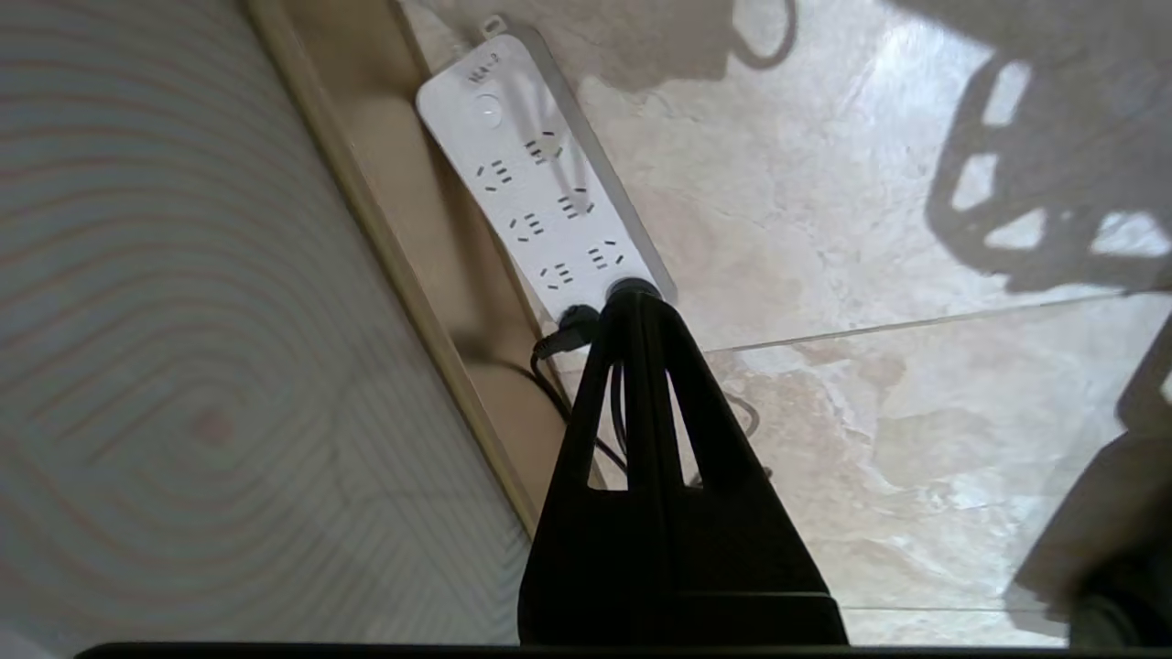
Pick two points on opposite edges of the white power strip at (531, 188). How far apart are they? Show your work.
True size ~ 10.0 cm
Opposite edges: (484, 215), (602, 148)
Size in pixels = sqrt((602 - 484)**2 + (215 - 148)**2) = 136 px
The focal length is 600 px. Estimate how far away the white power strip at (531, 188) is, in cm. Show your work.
Distance = focal length * true size / size in pixels = 600 * 10.0 / 136 = 44.1 cm
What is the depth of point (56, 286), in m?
0.215
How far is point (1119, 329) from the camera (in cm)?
39.8
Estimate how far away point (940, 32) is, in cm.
33.4
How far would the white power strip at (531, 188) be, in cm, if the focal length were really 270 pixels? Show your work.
Distance = focal length * true size / size in pixels = 270 * 10.0 / 136 = 19.9 cm
